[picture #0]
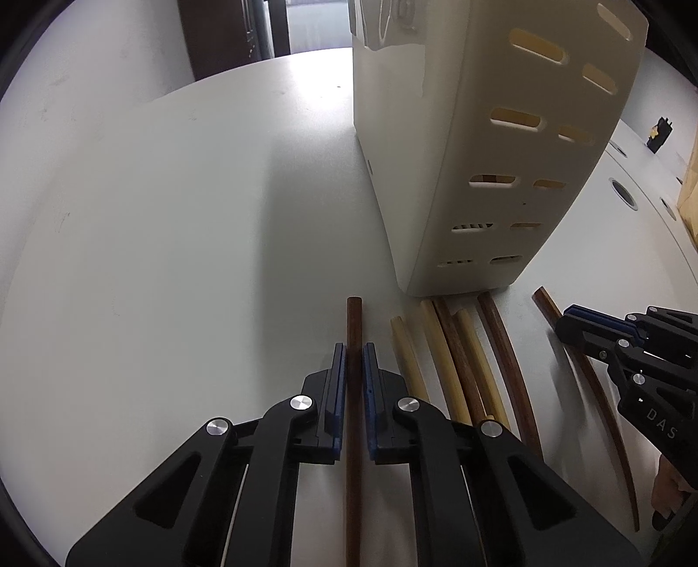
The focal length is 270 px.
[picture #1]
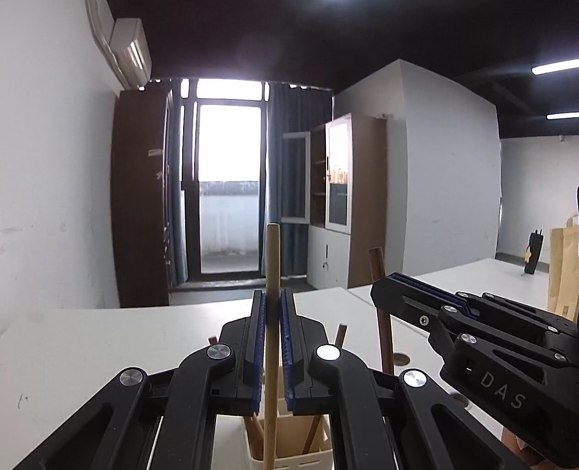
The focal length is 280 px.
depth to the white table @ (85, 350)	48.6 centimeters
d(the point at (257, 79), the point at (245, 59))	30.4 centimeters
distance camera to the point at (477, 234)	253.8 centimeters
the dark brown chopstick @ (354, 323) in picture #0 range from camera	13.3 centimeters
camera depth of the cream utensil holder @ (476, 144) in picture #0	5.9 centimeters
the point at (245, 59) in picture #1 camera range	256.6 centimeters
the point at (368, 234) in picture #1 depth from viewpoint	239.7 centimeters
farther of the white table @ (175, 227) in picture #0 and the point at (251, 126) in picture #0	the point at (251, 126) in picture #0
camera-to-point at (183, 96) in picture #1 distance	280.2 centimeters
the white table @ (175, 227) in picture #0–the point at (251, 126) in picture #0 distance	15.9 centimeters
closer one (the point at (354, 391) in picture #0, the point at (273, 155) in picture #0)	the point at (354, 391) in picture #0
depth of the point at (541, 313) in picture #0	13.7 centimeters
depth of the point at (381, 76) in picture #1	227.1 centimeters
